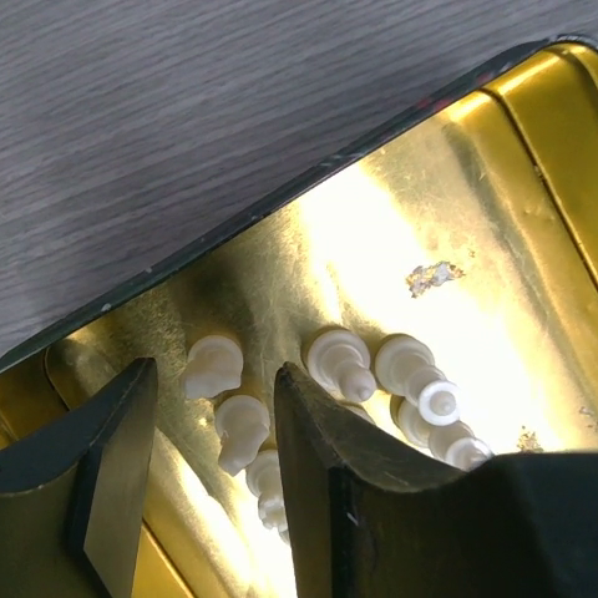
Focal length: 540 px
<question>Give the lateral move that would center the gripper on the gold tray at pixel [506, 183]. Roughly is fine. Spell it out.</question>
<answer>Right: ninety-one millimetres.</answer>
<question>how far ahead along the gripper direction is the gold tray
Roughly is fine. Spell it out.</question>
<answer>Fifty-three millimetres.</answer>
